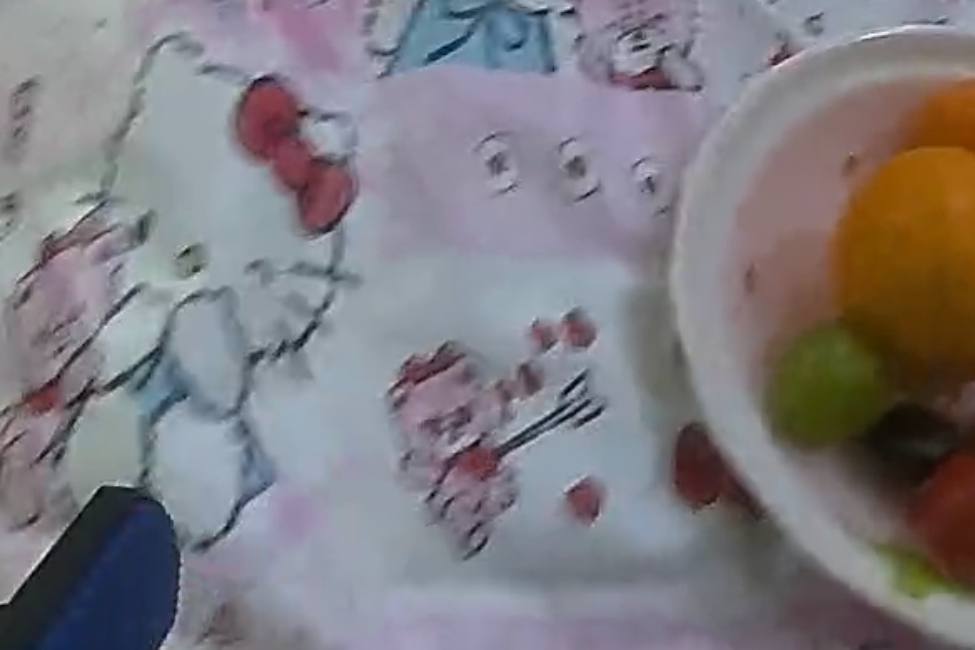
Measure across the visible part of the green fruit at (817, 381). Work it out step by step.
True size ≈ 2.9 cm
Edge pixels: (787, 346), (860, 433)
Size in pixels = √((860 − 787)² + (433 − 346)²) = 114 px
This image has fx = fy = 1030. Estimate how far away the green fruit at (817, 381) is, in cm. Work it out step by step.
Depth = focal length × true size / size in pixels = 1030 × 2.9 / 114 = 26.2 cm
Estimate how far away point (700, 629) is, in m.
0.228
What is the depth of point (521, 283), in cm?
26.4
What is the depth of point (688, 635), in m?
0.227
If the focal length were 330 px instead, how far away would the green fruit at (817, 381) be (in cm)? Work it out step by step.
Depth = focal length × true size / size in pixels = 330 × 2.9 / 114 = 8.4 cm
